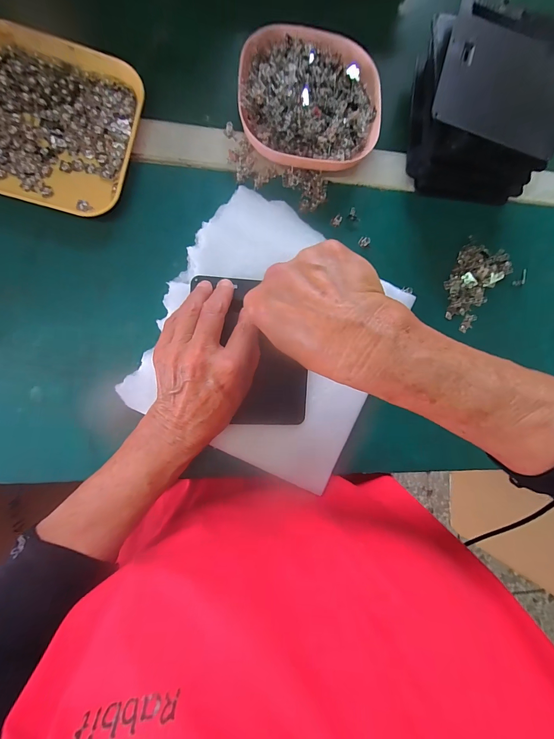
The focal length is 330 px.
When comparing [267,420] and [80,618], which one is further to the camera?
[267,420]

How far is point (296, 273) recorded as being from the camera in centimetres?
21.0

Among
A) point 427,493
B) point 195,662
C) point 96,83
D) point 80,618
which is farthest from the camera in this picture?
point 427,493

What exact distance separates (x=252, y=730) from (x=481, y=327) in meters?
0.38

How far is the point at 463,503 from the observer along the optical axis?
1.09 m

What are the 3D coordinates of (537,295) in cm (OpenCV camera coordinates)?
(30.3, -8.5, 38.1)

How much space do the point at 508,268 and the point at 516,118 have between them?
0.14 meters

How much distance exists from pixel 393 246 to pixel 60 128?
1.106 ft

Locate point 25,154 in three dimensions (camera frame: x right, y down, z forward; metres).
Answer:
(-0.223, -0.191, 0.291)

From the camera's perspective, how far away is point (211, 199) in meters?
0.33

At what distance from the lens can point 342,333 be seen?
0.20 m

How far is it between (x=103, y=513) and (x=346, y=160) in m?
0.38

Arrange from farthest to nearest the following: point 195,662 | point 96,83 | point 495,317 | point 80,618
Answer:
point 495,317
point 96,83
point 80,618
point 195,662

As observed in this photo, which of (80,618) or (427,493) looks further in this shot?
(427,493)

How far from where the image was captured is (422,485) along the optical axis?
1141 millimetres

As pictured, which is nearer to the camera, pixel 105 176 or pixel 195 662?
pixel 195 662

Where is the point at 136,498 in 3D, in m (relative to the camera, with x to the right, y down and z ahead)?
(-0.109, 0.101, 0.255)

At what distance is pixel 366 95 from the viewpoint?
1.067 ft

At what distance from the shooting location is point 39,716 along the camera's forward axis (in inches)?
6.76

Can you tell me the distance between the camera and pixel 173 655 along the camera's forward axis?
0.17 meters

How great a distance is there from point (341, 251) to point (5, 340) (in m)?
0.30

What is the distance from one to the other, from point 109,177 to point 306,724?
0.40 m

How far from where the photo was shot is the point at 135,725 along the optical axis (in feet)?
0.51
